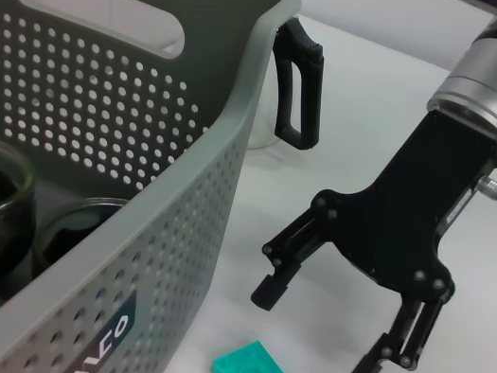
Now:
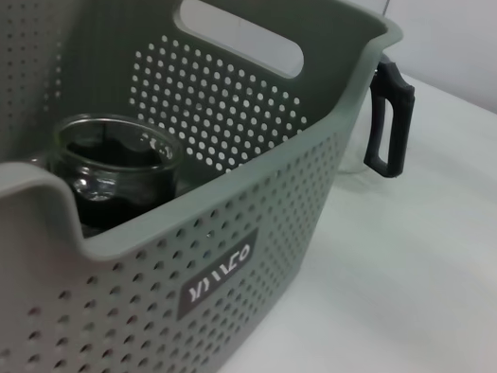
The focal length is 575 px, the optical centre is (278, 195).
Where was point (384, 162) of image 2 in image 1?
[297, 131]
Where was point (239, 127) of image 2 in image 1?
[118, 119]
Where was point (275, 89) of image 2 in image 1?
[154, 72]
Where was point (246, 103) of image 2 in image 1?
[122, 91]
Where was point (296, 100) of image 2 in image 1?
[183, 85]
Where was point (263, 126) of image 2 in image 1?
[147, 118]
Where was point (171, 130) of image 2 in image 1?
[35, 128]
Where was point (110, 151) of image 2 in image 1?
out of view
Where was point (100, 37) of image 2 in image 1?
out of view
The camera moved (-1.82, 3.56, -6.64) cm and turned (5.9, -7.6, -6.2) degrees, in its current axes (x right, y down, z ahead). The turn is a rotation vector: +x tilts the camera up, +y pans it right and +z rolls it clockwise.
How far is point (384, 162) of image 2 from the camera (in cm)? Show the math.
Match in image 1: (297, 131)
Lens distortion: small
Without the rotation = (297, 131) rotated by (-5.9, 7.6, 6.2) degrees = (377, 197)
Shift in y = 197 − 162 = 35 px
Pixels from centre = 197 − 195 = 2 px
Depth = (focal length × move down − pixels from centre × move ahead) ÷ shift = (575 × 3.56 − 2 × (-6.64)) ÷ 35 = (2047 − (-13.28)) ÷ 35 = 2060.28 ÷ 35 = 58.9 cm
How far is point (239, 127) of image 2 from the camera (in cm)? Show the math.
Match in image 1: (118, 119)
Lens distortion: small
Without the rotation = (118, 119) rotated by (-5.9, 7.6, 6.2) degrees = (204, 168)
Shift in y = 168 − 127 = 41 px
Pixels from centre = 168 − 195 = -27 px
Depth = (focal length × move down − pixels from centre × move ahead) ÷ shift = (575 × 3.56 − (-27) × (-6.64)) ÷ 41 = (2047 − 179.28) ÷ 41 = 1867.72 ÷ 41 = 45.6 cm
